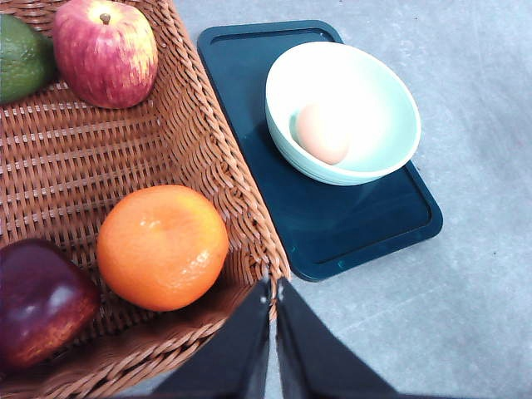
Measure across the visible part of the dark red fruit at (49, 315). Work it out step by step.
Actual span: about 5.6 cm
Edges: (49, 245), (49, 355)
Span in the image = 355 - 245 = 110 px
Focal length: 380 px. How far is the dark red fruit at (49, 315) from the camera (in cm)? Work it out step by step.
Distance = focal length * actual span / span in the image = 380 * 5.6 / 110 = 19.3 cm
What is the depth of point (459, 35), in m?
0.516
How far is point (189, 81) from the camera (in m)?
0.283
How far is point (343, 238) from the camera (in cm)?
32.6
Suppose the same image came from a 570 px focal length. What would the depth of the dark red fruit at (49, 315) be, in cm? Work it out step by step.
Distance = focal length * actual span / span in the image = 570 * 5.6 / 110 = 29.0 cm
